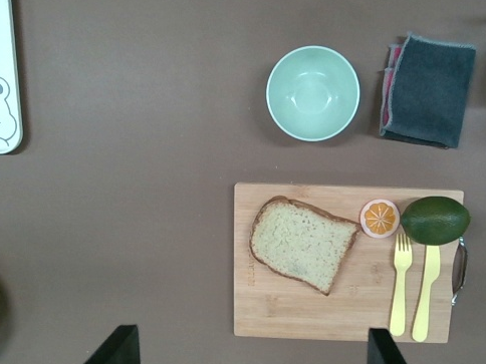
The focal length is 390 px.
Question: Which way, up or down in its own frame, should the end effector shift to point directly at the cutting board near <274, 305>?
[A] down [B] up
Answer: [A]

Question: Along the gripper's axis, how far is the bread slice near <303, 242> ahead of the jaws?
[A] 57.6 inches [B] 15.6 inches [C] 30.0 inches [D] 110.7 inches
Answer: [B]

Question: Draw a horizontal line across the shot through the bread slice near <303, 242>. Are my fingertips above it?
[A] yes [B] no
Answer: [B]

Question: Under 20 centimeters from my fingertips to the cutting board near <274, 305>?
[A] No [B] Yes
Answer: [A]

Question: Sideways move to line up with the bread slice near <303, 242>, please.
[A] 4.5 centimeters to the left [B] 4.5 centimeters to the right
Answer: [B]

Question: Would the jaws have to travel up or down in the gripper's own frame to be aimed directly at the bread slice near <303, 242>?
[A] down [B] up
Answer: [A]

